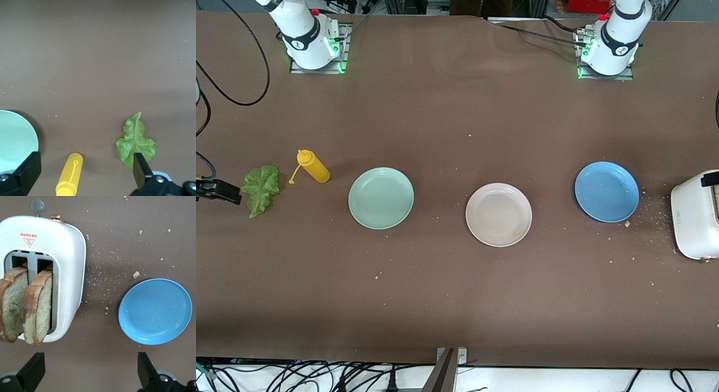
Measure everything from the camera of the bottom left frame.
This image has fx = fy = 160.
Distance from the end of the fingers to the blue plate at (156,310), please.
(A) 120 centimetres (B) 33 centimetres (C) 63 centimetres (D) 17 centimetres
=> (B) 33 centimetres
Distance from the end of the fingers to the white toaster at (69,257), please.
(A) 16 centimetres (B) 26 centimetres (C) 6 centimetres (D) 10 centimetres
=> (A) 16 centimetres
